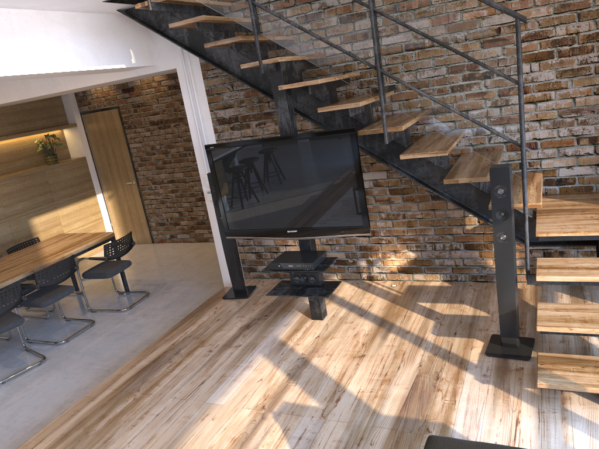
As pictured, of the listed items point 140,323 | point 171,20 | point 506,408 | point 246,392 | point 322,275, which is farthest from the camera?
point 140,323

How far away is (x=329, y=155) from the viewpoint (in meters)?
3.53

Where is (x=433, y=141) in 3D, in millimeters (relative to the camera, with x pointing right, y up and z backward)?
(952, 646, -3694)

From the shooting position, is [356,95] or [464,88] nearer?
[464,88]

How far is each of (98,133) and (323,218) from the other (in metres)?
5.41

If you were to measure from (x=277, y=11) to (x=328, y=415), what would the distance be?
253 centimetres

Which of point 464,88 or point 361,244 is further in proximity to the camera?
point 361,244

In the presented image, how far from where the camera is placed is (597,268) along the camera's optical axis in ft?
9.86

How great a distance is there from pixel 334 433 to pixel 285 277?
8.02 ft

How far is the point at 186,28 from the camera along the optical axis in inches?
166

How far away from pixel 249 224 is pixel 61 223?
4.69m

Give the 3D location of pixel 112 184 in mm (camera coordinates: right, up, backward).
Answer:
(-2921, 749, -8081)

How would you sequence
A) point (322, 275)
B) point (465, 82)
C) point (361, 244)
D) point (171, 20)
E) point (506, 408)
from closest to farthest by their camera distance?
point (506, 408) < point (465, 82) < point (322, 275) < point (171, 20) < point (361, 244)

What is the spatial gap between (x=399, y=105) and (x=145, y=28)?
9.42 feet

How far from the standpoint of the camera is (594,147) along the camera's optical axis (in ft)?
12.2

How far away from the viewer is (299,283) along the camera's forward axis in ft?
13.2

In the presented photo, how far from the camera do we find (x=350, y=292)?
462 centimetres

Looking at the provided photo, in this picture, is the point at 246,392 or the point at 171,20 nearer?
the point at 246,392

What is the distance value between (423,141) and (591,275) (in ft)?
4.79

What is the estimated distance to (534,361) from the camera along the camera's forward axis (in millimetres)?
3177

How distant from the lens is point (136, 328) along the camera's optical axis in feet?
16.8

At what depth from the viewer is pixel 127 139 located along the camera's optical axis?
7682 mm

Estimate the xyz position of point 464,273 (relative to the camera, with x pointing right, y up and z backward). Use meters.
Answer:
(1.40, -0.35, -4.41)
